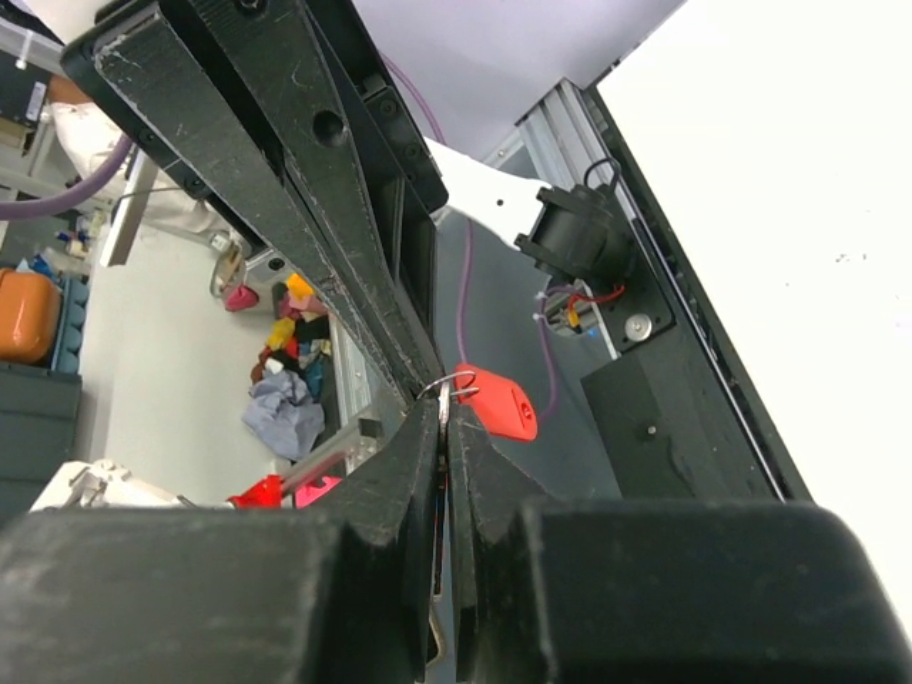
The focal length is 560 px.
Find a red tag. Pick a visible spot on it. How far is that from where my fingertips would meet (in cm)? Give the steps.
Where the fingertips would meet: pixel (441, 410), depth ≈ 14.9 cm
Red tag: pixel (502, 405), depth ≈ 16.3 cm
Forward = object depth − fingertip depth = 16.3 − 14.9 = 1.4 cm
Right of the fingertips ≈ 1.7 cm
Down from the fingertips ≈ 0.0 cm
Straight-line distance = √(forward² + right² + down²) = √(1.4² + 1.7² + 0.0²) = 2.2 cm
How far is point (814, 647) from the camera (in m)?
0.029
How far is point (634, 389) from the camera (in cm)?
57.2
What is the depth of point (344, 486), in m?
0.088
